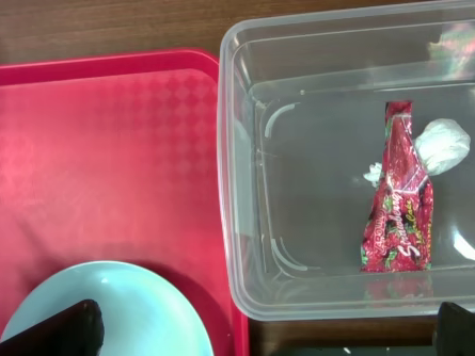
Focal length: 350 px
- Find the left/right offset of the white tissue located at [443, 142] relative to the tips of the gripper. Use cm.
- 13.5 cm right
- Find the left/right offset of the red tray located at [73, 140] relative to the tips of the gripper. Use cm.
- 18.4 cm left
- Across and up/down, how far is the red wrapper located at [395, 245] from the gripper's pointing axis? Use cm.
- 9.9 cm right; 8.1 cm down
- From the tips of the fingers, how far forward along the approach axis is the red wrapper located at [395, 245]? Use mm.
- Approx. 158 mm
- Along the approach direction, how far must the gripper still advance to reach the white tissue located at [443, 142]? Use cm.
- Approx. 18.8 cm
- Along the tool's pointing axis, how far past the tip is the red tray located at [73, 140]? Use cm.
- Approx. 24.0 cm
